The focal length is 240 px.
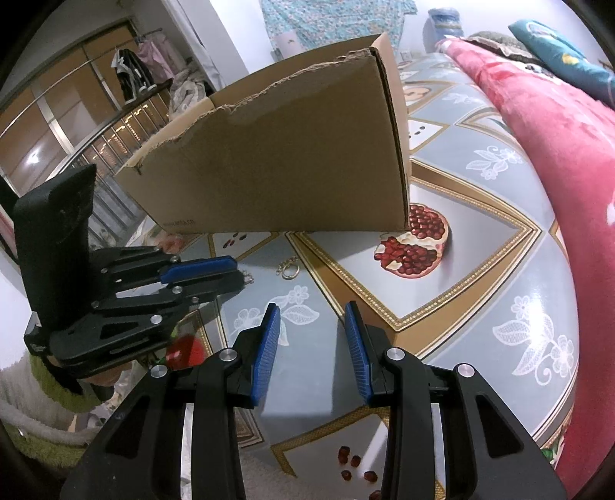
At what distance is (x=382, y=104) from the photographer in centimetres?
8.5

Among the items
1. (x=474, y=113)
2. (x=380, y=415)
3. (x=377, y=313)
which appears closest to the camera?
(x=380, y=415)

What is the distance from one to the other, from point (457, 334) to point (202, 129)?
183mm

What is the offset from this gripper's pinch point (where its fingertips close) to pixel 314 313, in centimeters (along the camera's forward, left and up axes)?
(1.0, 0.1, 0.0)

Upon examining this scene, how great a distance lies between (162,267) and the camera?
6.10 inches

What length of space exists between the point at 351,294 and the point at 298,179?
76 millimetres

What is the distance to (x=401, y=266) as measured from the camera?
5.37 inches

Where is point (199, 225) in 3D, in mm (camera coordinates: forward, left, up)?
(229, 122, 29)

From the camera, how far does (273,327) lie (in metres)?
0.105

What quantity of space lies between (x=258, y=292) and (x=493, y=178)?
0.650 feet

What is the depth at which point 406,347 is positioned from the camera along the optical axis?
10.7 cm

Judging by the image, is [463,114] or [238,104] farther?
[463,114]

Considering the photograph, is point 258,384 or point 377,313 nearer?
point 258,384

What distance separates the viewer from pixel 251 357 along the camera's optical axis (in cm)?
8.0

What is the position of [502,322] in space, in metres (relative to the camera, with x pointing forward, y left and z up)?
(0.088, -0.095, -0.035)

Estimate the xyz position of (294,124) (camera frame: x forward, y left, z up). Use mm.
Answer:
(106, 10, 64)

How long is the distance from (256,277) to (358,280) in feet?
0.253

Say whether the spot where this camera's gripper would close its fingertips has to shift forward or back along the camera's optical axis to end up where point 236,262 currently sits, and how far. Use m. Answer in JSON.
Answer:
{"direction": "forward", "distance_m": 0.048}

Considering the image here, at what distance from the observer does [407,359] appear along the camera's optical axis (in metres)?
0.074

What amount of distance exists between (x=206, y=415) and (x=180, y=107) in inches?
91.72

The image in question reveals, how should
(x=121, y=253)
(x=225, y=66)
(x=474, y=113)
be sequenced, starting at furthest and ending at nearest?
1. (x=225, y=66)
2. (x=474, y=113)
3. (x=121, y=253)

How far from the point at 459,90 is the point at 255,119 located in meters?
0.313

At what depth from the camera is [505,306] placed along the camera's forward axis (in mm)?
91

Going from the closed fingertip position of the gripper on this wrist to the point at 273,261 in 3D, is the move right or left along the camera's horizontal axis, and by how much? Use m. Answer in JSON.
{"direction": "left", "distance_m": 0.032}

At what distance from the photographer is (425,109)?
0.789ft

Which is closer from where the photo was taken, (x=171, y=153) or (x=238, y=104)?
(x=238, y=104)

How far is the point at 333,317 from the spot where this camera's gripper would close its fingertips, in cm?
1.0
